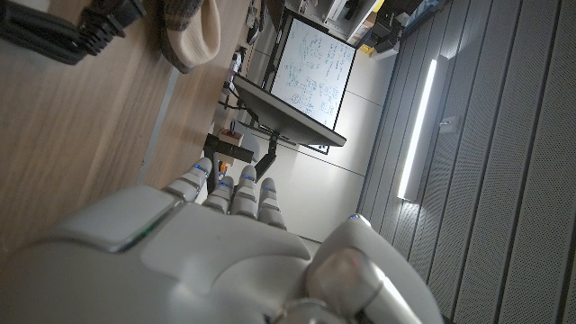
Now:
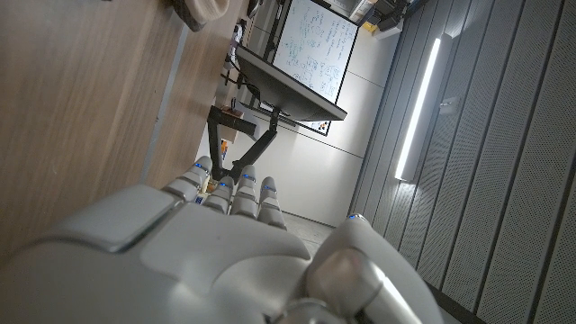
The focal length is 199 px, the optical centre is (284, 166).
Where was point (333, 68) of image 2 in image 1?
[332, 89]
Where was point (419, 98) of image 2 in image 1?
[419, 116]
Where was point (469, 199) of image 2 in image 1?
[476, 220]
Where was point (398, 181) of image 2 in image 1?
[401, 200]
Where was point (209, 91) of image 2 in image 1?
[205, 119]
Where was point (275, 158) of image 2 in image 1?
[276, 177]
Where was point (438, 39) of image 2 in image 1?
[434, 60]
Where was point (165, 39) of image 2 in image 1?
[152, 82]
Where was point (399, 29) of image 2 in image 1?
[395, 50]
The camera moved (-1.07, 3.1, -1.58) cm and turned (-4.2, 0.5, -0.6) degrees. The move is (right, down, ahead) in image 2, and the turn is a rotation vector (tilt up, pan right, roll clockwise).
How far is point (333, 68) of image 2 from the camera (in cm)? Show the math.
Same point in image 1: (332, 89)
Lens distortion: small, but non-square pixels can throw off triangulation
Depth ≈ 201.5 cm
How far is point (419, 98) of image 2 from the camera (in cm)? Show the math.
Same point in image 1: (419, 116)
Lens distortion: small
Without the rotation = (419, 116) rotated by (4.2, -0.5, 0.6) degrees = (420, 102)
Parallax in y = 102 - 98 = 4 px, too small to triangulate
Depth ≈ 173.4 cm
